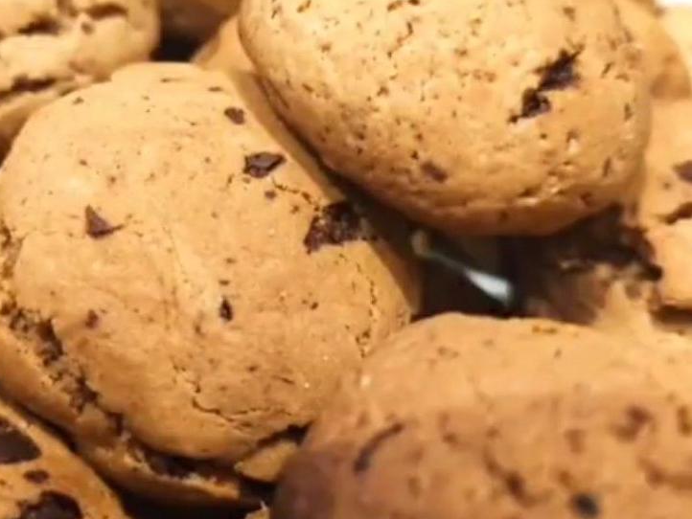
**Question:** What width must the gripper clear to close on the cookie seen at 178,282? No need to be exact.
**Answer:** roughly 5 centimetres

**Question:** depth from camera for the melted chocolate chunk seen at 337,227
No need to be exact.
**Answer:** roughly 28 centimetres

**Question:** the depth at the cookie seen at 178,282? No need to be exact.
**Answer:** roughly 27 centimetres

